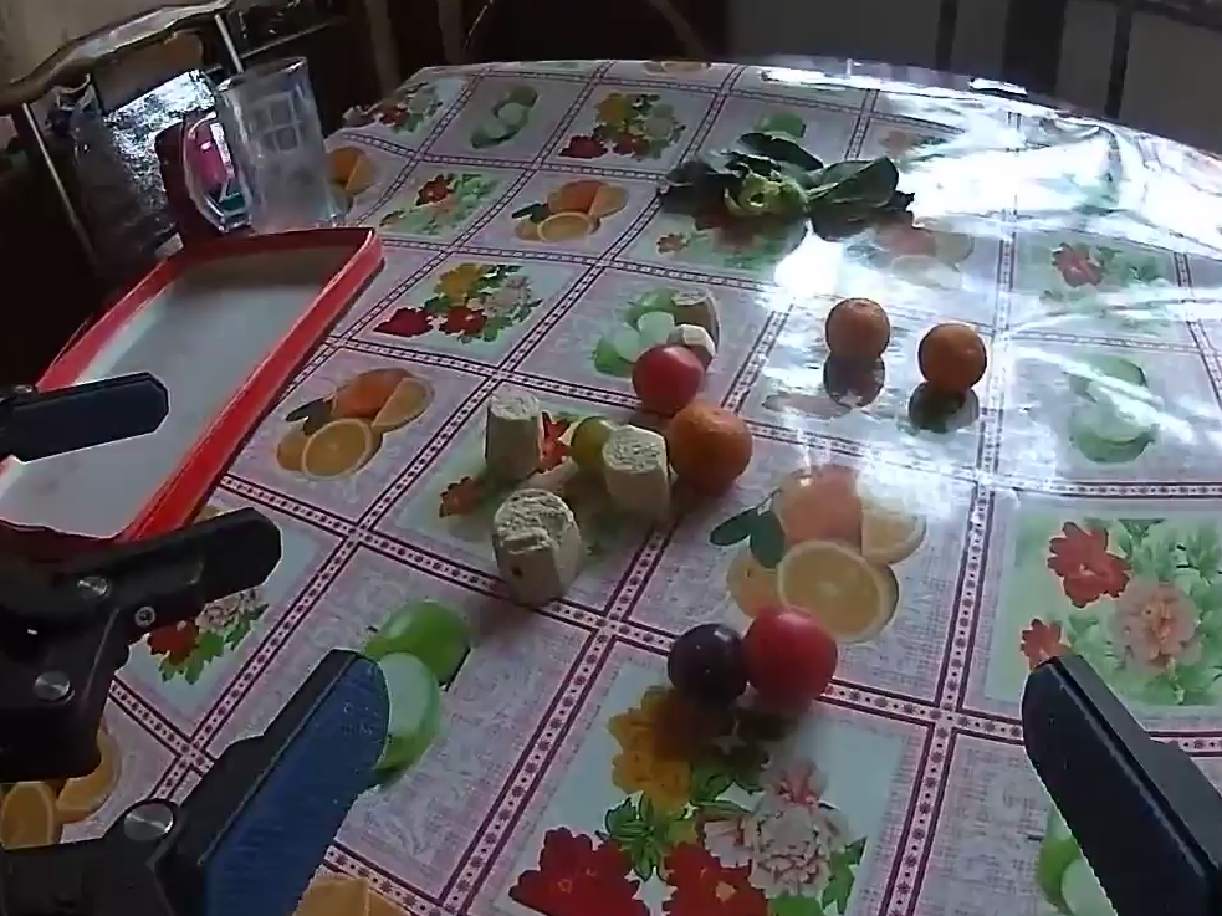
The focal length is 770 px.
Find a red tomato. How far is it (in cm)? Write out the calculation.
Position in the image: (788, 649)
Endpoints: (746, 664), (835, 648)
Span in pixels = √((835 - 746)² + (664 - 648)²) = 90 px
Physical span ≈ 2.9 cm
Depth = focal length · physical span / span in pixels = 770 · 2.9 / 90 = 24.8 cm
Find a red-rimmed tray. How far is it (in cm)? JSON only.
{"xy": [229, 318], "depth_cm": 46.4}
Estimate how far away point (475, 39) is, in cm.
187.9
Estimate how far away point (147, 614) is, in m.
0.121
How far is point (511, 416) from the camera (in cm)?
31.8
